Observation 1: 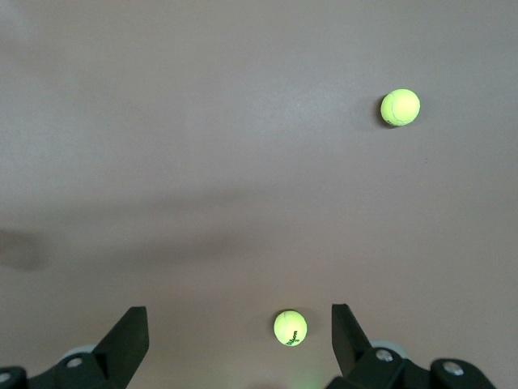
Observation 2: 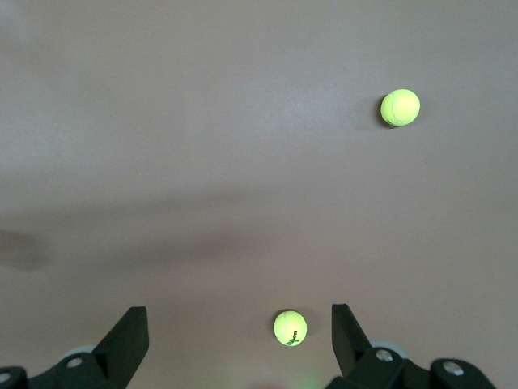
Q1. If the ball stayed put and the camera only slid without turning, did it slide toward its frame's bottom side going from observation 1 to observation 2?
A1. yes

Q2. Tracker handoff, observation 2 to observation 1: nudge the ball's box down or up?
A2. down

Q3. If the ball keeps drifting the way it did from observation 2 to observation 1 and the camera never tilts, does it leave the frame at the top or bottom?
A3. bottom

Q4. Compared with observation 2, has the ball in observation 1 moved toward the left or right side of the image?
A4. left

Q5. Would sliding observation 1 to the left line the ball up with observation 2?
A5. no

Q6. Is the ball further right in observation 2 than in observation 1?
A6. yes

